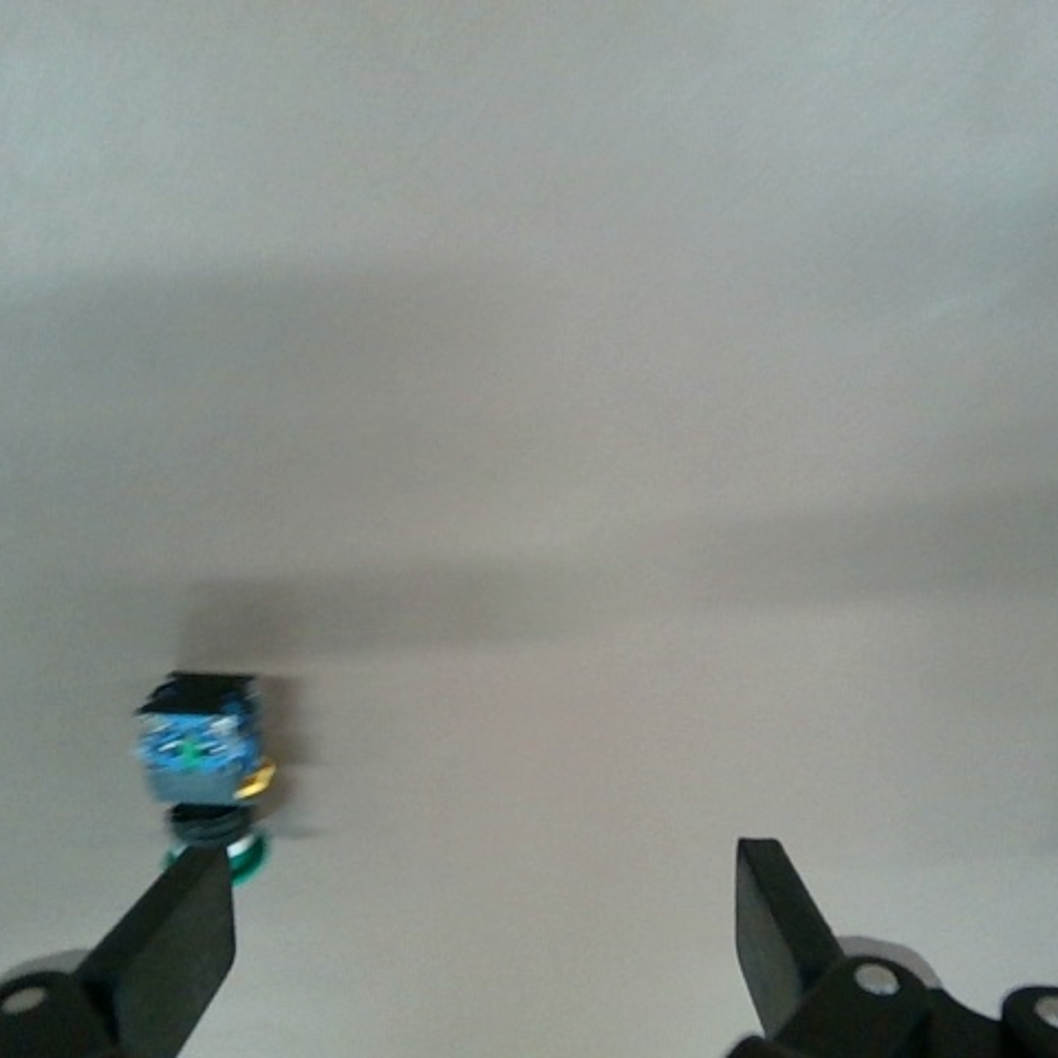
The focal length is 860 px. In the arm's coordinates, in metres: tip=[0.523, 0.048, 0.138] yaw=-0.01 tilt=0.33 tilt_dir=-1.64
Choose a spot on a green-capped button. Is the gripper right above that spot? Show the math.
Green-capped button: pixel (250, 858)
Where the gripper would land: (519, 546)
Error right in the picture ≈ -0.107 m
Error up in the picture ≈ -0.120 m
Picture right, in the arm's axes = (cos(yaw), sin(yaw)) = (cos(-0.01), sin(-0.01)) = (1.000, -0.010)
Picture up, in the arm's axes = (-sin(yaw), cos(yaw)) = (0.010, 1.000)
Move = error right * picture right + error up * picture up = -0.107 * (1.000, -0.010) + (-0.120) * (0.010, 1.000) = (-0.108, -0.119) m
New position = tip + move = (0.523, 0.048) + (-0.108, -0.119) = (0.415, -0.071) m
Length of the move = sqrt((-0.108)^2 + (-0.119)^2) = 0.161 m
Lined up (within 0.02 m)? 0.161 >= 0.02, so no
